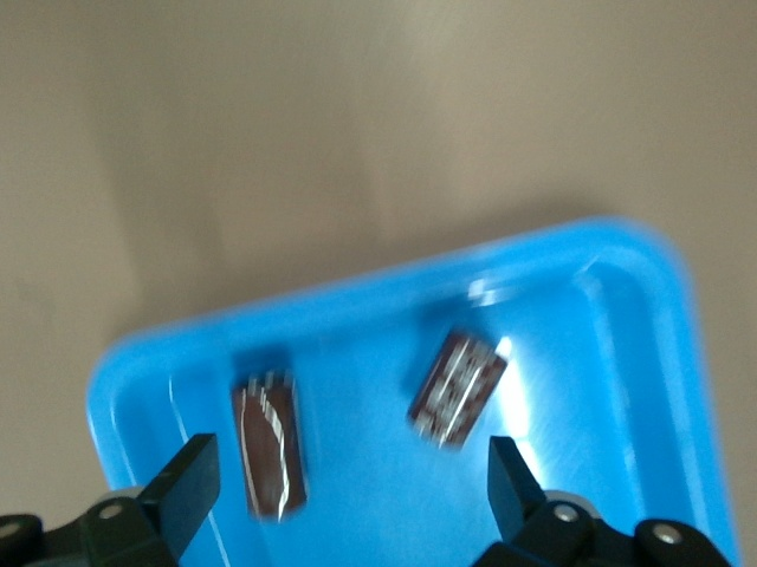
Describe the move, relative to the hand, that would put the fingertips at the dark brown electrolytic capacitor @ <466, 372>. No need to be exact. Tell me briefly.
Roughly 0.05m right, 0.03m up and 0.03m forward.

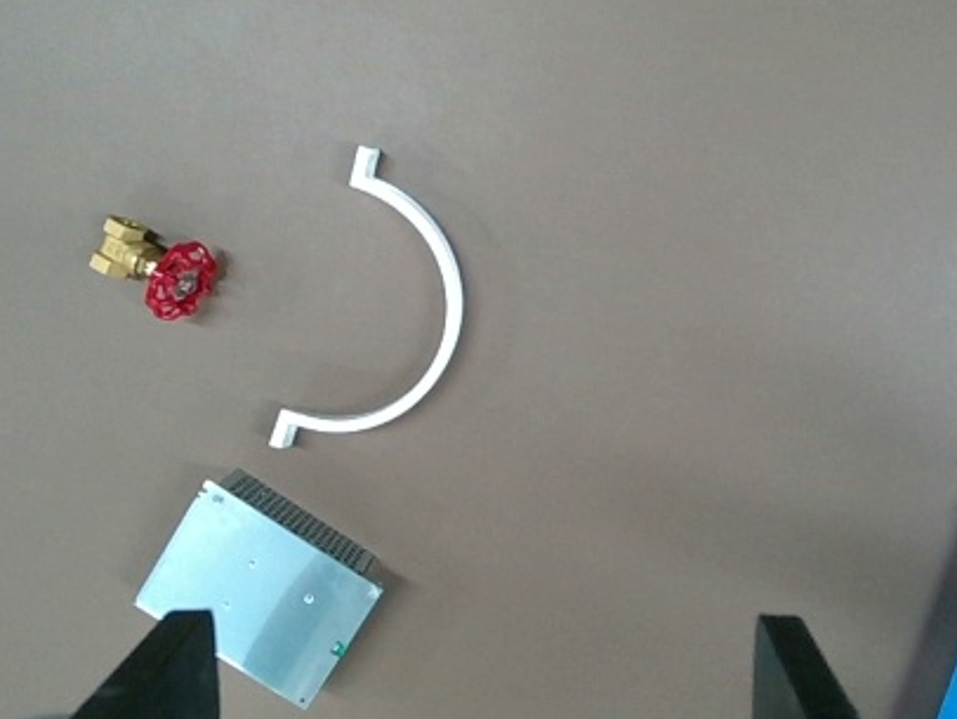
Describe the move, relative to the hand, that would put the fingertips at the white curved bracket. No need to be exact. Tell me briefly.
Roughly 0.10m left, 0.12m up and 0.41m forward.

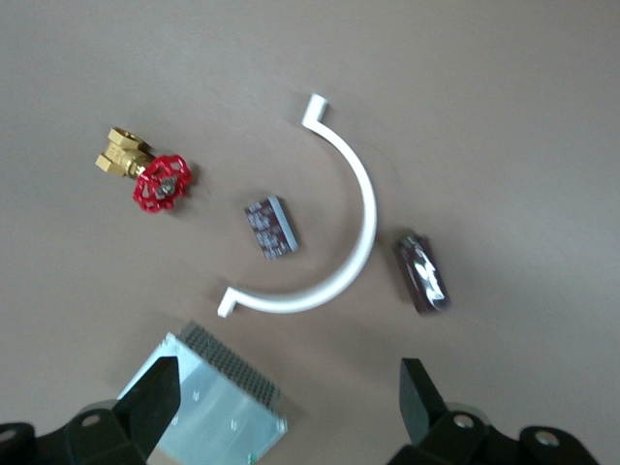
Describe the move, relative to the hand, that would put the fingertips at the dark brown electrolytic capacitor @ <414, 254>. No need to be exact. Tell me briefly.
Roughly 0.09m right, 0.04m up and 0.14m forward.

